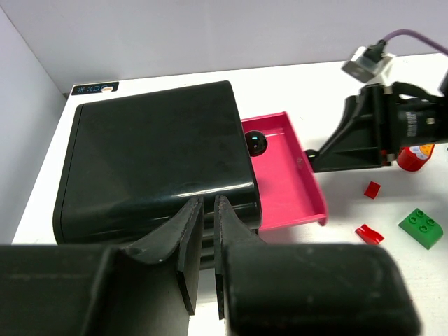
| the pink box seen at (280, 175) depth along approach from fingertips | 15.8 centimetres |
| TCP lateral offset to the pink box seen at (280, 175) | 9.1 centimetres right |
